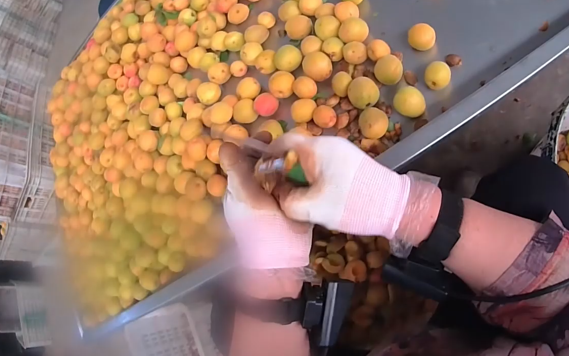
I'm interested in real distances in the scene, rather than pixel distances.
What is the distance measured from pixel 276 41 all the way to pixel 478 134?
0.535m

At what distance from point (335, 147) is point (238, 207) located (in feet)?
0.322

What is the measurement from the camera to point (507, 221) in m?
0.217

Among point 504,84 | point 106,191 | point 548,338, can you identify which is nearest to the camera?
point 548,338

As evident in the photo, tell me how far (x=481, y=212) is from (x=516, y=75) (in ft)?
0.731

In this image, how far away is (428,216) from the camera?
0.759 feet

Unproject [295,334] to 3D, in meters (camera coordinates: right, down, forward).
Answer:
(0.008, 0.151, 0.278)

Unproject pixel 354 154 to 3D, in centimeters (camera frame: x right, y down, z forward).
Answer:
(5.7, -1.9, 25.6)

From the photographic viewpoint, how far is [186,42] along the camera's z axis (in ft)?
1.945

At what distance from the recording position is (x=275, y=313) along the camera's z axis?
0.873 ft

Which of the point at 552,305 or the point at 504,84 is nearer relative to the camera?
the point at 552,305

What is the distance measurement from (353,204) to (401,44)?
335 millimetres

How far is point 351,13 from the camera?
1.506 ft

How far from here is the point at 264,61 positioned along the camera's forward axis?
1.693 ft

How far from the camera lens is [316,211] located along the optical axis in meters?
0.256

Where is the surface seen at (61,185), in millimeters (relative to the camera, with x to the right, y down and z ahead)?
(-642, 22, 740)

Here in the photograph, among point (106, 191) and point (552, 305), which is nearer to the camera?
point (552, 305)

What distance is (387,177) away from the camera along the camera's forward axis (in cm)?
25.2

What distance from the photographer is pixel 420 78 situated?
1.354 feet

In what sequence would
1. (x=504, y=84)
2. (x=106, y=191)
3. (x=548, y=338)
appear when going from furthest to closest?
(x=106, y=191) → (x=504, y=84) → (x=548, y=338)

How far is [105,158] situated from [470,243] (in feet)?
2.379

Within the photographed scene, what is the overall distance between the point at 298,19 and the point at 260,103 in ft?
0.539

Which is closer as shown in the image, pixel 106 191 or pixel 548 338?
pixel 548 338
